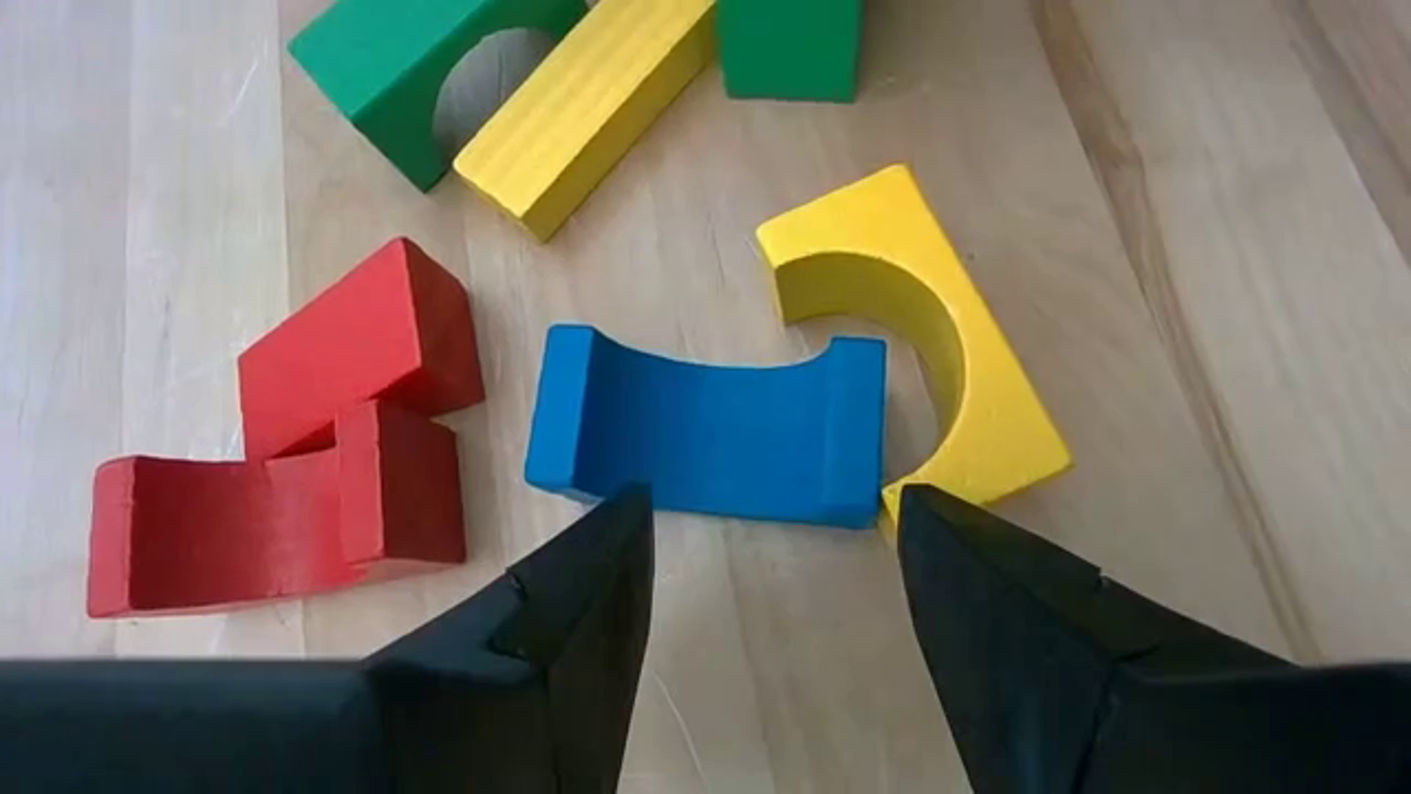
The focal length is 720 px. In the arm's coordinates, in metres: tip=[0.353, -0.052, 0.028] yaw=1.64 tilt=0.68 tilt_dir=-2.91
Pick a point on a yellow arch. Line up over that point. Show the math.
Yellow arch: pixel (916, 331)
Where the gripper would land: (786, 553)
Gap right in the picture ≈ 0.027 m
Gap up in the picture ≈ 0.039 m
Picture right, in the arm's axes = (cos(yaw), sin(yaw)) = (cos(1.64), sin(1.64)) = (-0.069, 0.998)
Picture up, in the arm's axes = (-sin(yaw), cos(yaw)) = (-0.998, -0.069)
Move = gap right × picture right + gap up × picture up = 0.027 × (-0.069, 0.998) + 0.039 × (-0.998, -0.069) = (-0.041, 0.024) m
New position = tip + move = (0.353, -0.052) + (-0.041, 0.024) = (0.312, -0.028) m
Distance to move = √((-0.041)² + 0.024²) = 0.048 m
Lined up before moving (within 0.02 m)? 0.048 ≥ 0.02, so no
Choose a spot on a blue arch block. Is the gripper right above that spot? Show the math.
Blue arch block: pixel (702, 426)
Where the gripper would land: (786, 553)
Gap right in the picture ≈ -0.015 m
Gap up in the picture ≈ 0.022 m
Picture right, in the arm's axes = (cos(yaw), sin(yaw)) = (cos(1.64), sin(1.64)) = (-0.069, 0.998)
Picture up, in the arm's axes = (-sin(yaw), cos(yaw)) = (-0.998, -0.069)
Move = gap right × picture right + gap up × picture up = -0.015 × (-0.069, 0.998) + 0.022 × (-0.998, -0.069) = (-0.021, -0.016) m
New position = tip + move = (0.353, -0.052) + (-0.021, -0.016) = (0.332, -0.068) m
Distance to move = √((-0.021)² + (-0.016)²) = 0.026 m
Lined up (within 0.02 m)? 0.026 ≥ 0.02, so no
